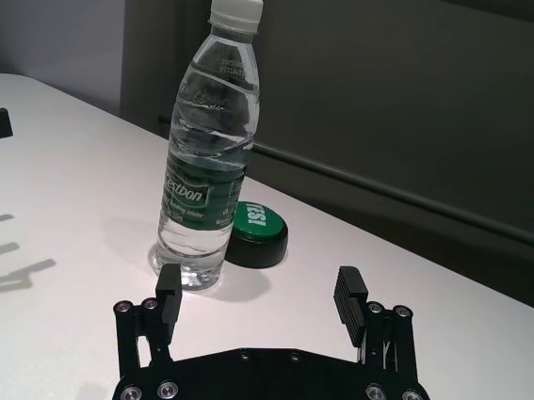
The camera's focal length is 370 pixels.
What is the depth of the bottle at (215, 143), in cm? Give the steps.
Actual size ≈ 5.9 cm
Endpoints: (169, 135), (250, 150)
Size in the image = √((250 − 169)² + (150 − 135)²) = 82 px
Depth = focal length × actual size / size in the image = 370 × 5.9 / 82 = 26.6 cm
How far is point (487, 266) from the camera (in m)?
0.93
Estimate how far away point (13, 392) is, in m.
0.22
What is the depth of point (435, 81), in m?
0.79
